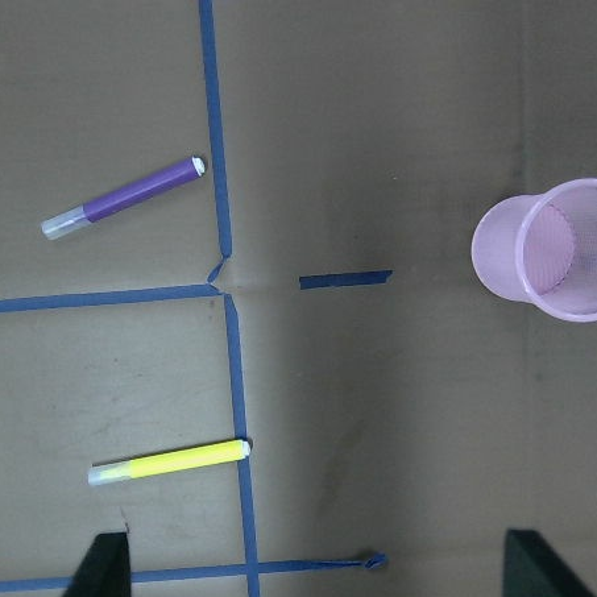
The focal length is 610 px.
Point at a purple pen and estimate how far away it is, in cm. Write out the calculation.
Position in the image: (121, 198)
Edge pixels: (42, 232), (204, 162)
Apparent span = √((204 - 42)² + (232 - 162)²) = 176 px
Actual span ≈ 13.8 cm
Depth = focal length × actual span / apparent span = 610 × 13.8 / 176 = 47.8 cm
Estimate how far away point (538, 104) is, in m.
0.468
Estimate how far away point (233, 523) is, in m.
0.512
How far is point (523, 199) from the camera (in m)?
0.431
